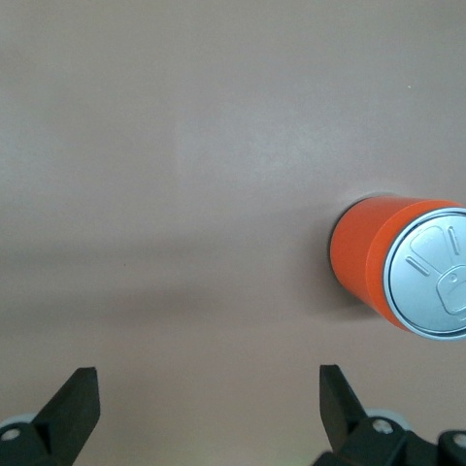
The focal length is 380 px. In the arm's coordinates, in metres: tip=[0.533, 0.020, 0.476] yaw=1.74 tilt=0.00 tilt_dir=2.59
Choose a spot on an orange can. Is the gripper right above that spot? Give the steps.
Orange can: at (421, 265)
Where the gripper would land: (224, 237)
Error right in the image: about 0.244 m
Error up in the image: about -0.014 m
Image right, in the arm's axes = (cos(yaw), sin(yaw)) = (cos(1.74), sin(1.74)) = (-0.168, 0.986)
Image up, in the arm's axes = (-sin(yaw), cos(yaw)) = (-0.986, -0.168)
Move = error right * image right + error up * image up = 0.244 * (-0.168, 0.986) + (-0.014) * (-0.986, -0.168) = (-0.027, 0.243) m
Target = tip + move = (0.533, 0.020) + (-0.027, 0.243) = (0.506, 0.263) m
Length of the move = sqrt((-0.027)^2 + 0.243^2) = 0.244 m
Lined up (within 0.02 m)? 0.244 >= 0.02, so no
